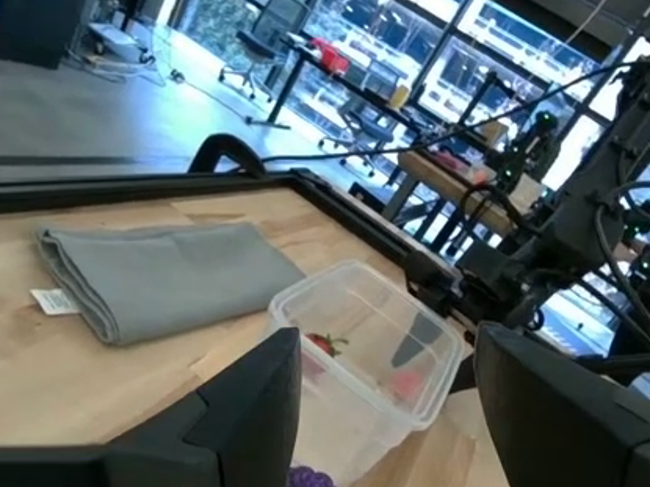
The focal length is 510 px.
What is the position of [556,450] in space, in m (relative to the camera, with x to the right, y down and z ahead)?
(0.033, 0.030, 0.071)

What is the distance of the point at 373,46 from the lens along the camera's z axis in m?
3.914

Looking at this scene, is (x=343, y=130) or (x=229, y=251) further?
(x=343, y=130)

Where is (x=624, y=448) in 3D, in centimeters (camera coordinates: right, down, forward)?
(3.5, 2.4, 5.6)

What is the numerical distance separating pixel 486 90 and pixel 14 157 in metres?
2.740

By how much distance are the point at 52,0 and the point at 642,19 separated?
378.5cm

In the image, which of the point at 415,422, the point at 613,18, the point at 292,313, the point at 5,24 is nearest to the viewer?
the point at 415,422

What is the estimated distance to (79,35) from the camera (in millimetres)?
3379

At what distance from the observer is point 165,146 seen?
9.948 ft

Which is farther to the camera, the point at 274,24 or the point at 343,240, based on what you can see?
the point at 274,24

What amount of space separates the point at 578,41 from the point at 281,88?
2277 mm

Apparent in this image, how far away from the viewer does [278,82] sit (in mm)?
4246

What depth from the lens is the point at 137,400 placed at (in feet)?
1.000

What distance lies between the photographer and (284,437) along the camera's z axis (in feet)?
0.281

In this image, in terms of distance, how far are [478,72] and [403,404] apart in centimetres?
372.2

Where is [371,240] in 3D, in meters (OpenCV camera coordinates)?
(0.074, -0.004, 0.792)

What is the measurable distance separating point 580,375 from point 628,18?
14.286 ft

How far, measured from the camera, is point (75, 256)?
13.80 inches

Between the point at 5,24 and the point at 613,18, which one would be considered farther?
the point at 613,18

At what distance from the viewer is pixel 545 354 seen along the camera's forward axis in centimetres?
8.6

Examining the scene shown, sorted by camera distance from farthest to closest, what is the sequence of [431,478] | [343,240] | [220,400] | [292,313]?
[343,240] → [431,478] → [292,313] → [220,400]

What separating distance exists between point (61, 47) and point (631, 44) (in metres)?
3.770

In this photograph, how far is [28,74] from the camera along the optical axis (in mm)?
2899
